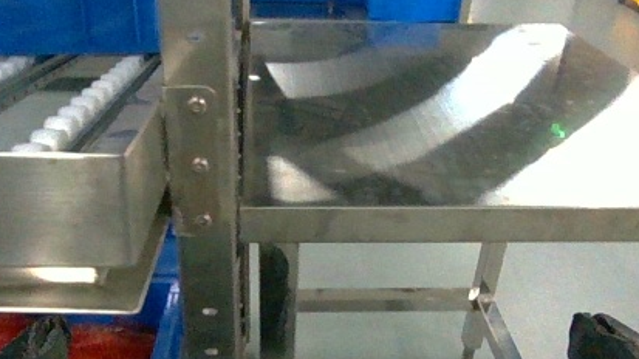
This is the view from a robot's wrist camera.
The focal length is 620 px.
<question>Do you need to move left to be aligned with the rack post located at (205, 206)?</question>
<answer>Yes</answer>
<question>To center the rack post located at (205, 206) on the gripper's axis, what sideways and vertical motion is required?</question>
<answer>Left: 5.8 cm, down: 18.0 cm</answer>
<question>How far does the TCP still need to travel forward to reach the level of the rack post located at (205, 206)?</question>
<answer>34.6 cm</answer>
